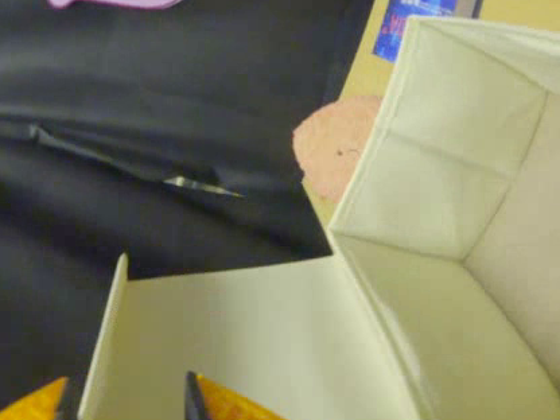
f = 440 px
How far does the camera sit from the surface at (170, 61) (m)? Roughly is fine. Use a full sentence.
From the lens, the surface at (170, 61) is about 0.77 metres away.

closest to cam between the surface at (478, 137) and the surface at (229, 10)? Use a full sentence.
Of the surface at (478, 137) and the surface at (229, 10), the camera is closer to the surface at (478, 137).

Find the distance between the surface at (63, 89) and the surface at (229, 10). Measure in m. Roughly is fine. Use a full sentence.
The Euclidean distance from the surface at (63, 89) to the surface at (229, 10) measures 0.37 metres.

Camera-to-surface at (455, 81) range (m)? Roughly is fine. Use a full sentence.
The estimated depth of the surface at (455, 81) from the camera is 0.30 metres.

Camera-to-surface at (178, 74) range (m)? Roughly is fine. Use a full sentence.
Measured from the camera, the surface at (178, 74) is 0.78 metres away.

From where this photo was taken, how far away is the surface at (331, 45) (m)? Roughly is fine. Use a full sentence.
The camera sees the surface at (331, 45) at a depth of 0.80 metres.

